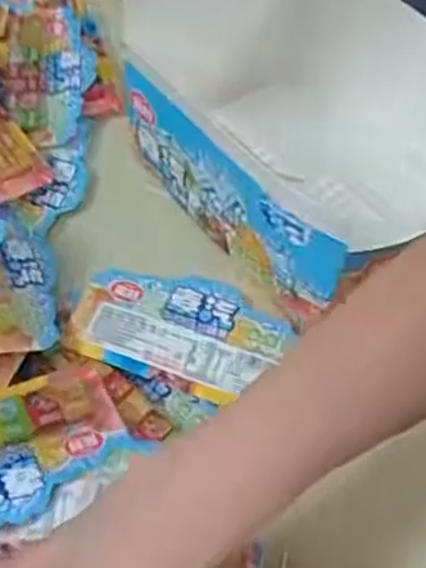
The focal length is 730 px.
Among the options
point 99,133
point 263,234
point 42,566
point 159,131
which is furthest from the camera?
point 99,133

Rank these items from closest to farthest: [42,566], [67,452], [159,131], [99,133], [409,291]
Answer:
[42,566] → [409,291] → [67,452] → [159,131] → [99,133]

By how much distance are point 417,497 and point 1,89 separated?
40.4cm

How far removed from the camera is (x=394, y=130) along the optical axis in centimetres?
51.1

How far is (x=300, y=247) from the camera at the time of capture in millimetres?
409

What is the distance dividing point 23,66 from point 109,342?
24.8cm

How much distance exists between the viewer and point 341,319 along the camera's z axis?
318 millimetres

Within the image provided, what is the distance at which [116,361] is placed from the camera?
43.6 centimetres

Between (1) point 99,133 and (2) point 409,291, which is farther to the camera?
(1) point 99,133

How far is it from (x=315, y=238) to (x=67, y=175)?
207 millimetres

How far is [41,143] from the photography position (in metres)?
0.521

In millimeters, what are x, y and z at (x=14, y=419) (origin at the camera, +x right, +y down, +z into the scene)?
(-107, 73, 386)

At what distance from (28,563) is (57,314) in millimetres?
184

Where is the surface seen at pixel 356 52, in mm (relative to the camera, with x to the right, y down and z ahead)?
(98, -159, 513)

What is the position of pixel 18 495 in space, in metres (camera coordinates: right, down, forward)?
(-0.099, 0.107, 0.364)

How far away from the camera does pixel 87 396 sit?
0.405 m

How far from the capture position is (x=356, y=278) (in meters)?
0.406

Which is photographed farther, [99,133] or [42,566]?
[99,133]

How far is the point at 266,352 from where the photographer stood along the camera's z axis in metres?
0.445

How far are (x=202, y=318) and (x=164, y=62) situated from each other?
0.193m

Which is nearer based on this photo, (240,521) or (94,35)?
(240,521)

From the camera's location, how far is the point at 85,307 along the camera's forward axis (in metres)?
0.458

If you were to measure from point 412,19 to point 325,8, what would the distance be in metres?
0.061
